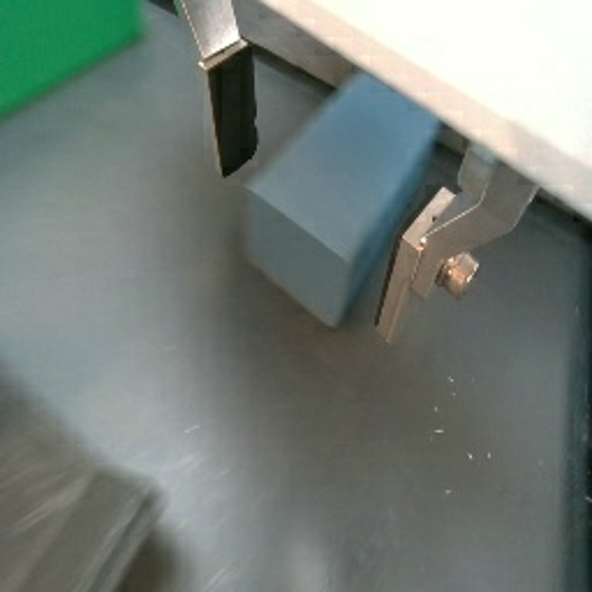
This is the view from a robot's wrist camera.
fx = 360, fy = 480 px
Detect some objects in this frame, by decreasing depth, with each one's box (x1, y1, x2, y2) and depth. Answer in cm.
- blue block: [245, 74, 439, 326]; 14.1 cm
- gray plastic object: [0, 388, 160, 592]; 10.4 cm

